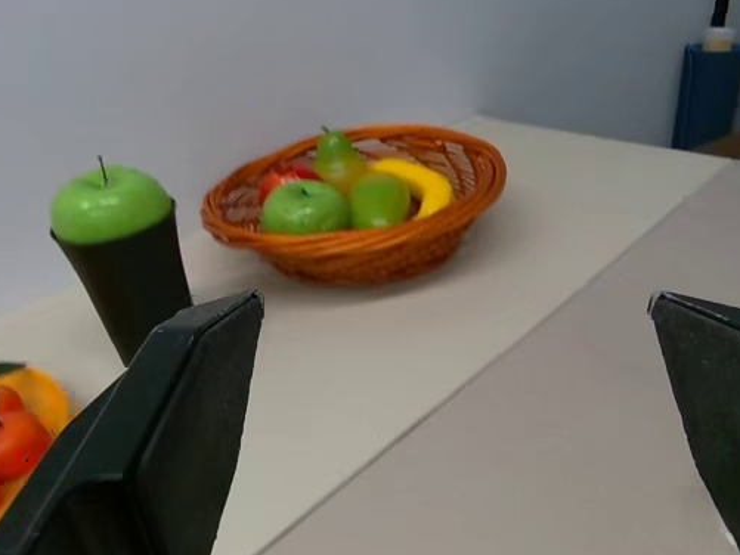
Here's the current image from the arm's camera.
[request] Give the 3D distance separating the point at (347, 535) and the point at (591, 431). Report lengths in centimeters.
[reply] 15.3
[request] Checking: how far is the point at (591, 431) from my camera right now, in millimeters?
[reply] 338
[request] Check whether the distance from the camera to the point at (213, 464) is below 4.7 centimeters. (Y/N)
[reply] N
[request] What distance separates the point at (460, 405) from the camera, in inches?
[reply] 14.6
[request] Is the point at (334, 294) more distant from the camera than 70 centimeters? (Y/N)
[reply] N
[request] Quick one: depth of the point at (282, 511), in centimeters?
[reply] 32.0
